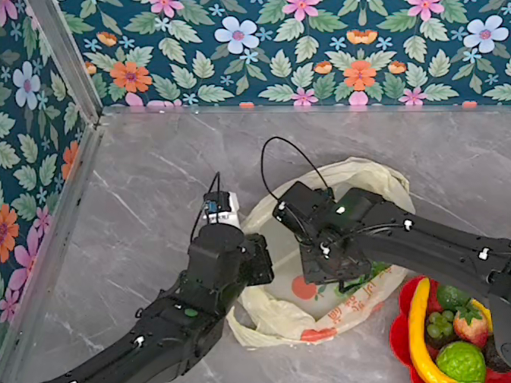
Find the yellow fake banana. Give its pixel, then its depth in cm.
(430, 368), 82.2 cm
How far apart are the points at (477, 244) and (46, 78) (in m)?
0.923
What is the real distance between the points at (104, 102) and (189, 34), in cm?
29.7
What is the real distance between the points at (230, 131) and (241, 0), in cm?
28.2
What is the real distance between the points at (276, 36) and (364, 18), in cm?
18.0
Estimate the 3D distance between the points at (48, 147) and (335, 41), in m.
0.612
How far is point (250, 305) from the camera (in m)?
0.861
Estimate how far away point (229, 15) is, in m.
1.085
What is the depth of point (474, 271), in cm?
56.4
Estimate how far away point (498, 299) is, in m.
0.527
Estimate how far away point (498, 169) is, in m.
1.134
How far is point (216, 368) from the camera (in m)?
0.879
